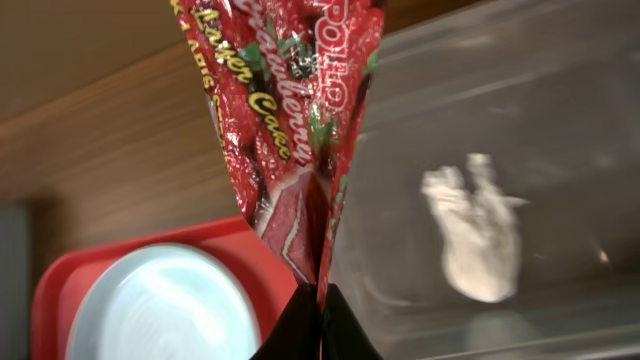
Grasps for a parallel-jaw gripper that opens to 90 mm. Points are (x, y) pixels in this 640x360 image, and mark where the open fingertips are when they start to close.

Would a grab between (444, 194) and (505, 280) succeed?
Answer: No

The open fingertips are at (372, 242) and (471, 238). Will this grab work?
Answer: No

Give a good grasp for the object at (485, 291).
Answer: [[428, 240], [526, 227]]

